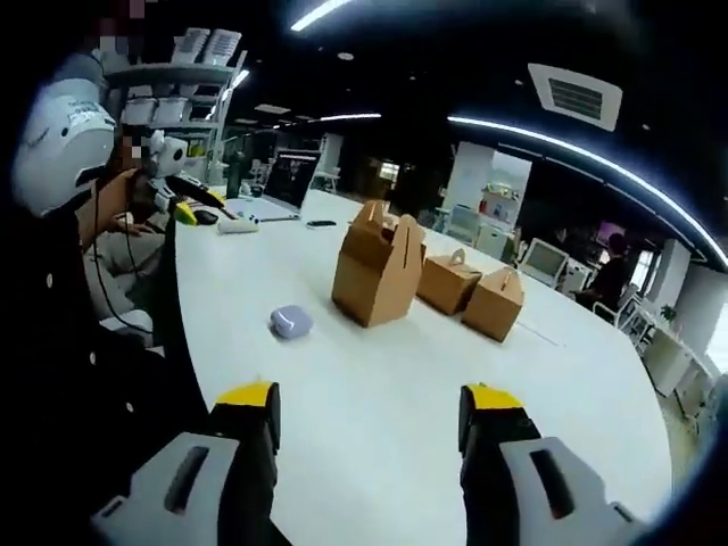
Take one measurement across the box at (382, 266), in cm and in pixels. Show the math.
Real span ≈ 13.0 cm
Edges: (339, 253), (418, 277)
Span in the image = √((418 − 339)² + (277 − 253)²) = 83 px
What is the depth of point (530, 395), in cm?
26.5
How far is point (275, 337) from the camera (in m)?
0.287
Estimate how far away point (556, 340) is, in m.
0.432
